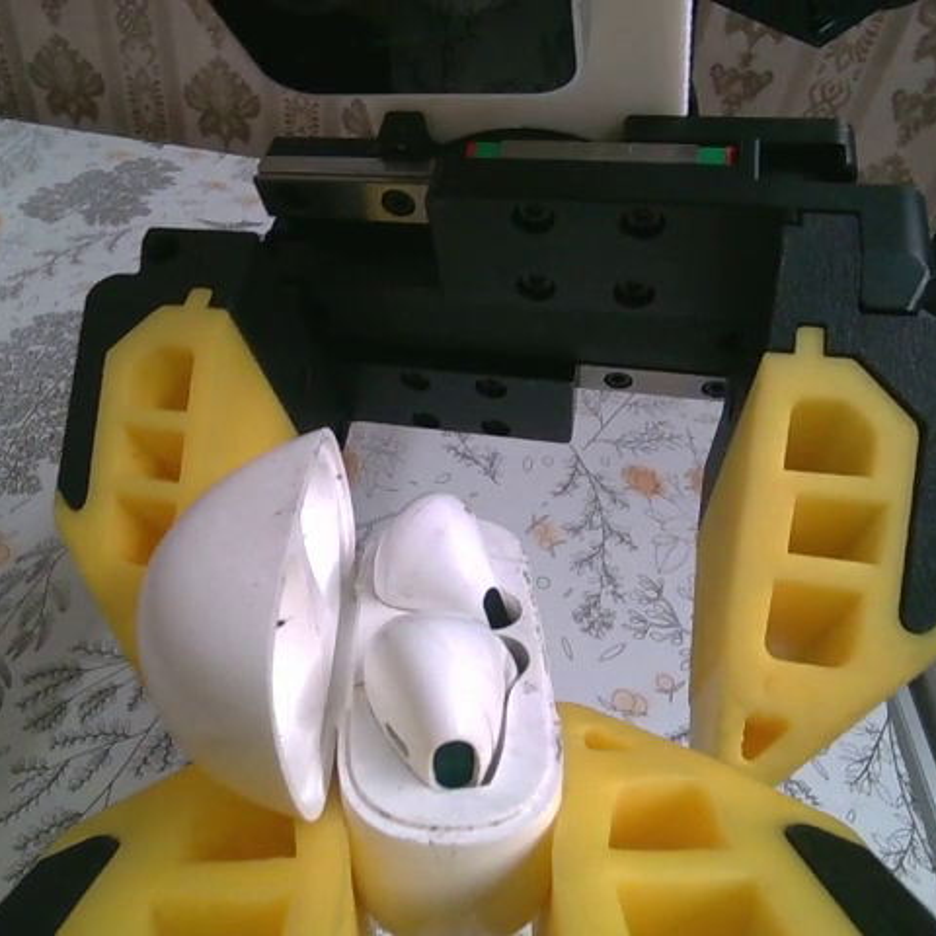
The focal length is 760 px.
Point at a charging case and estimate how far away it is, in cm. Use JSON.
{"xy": [262, 613], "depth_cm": 6.0}
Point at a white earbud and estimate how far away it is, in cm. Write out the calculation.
Location: (439, 673)
Endpoints: (413, 773), (453, 616)
Size in the image = √((453 − 413)² + (773 − 616)²) = 162 px
True size ≈ 1.4 cm
Depth = focal length × true size ÷ size in the image = 760 × 1.4 ÷ 162 = 6.6 cm
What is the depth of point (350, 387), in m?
0.163
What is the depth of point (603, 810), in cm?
6.5
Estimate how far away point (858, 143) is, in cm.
60.2
